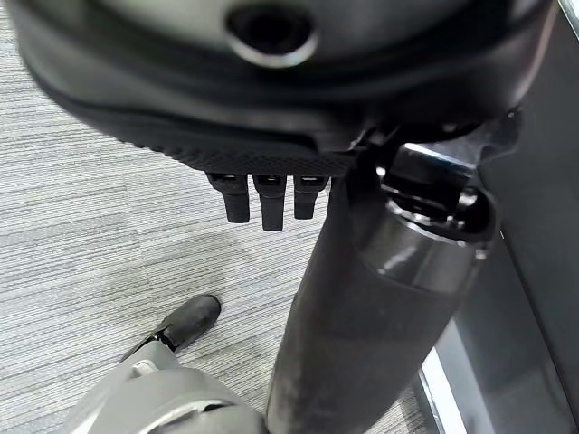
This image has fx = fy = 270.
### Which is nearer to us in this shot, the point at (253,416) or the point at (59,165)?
the point at (253,416)

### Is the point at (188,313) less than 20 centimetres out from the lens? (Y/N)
N

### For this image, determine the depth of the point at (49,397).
about 46.1 centimetres

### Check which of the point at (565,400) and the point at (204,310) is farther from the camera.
the point at (565,400)

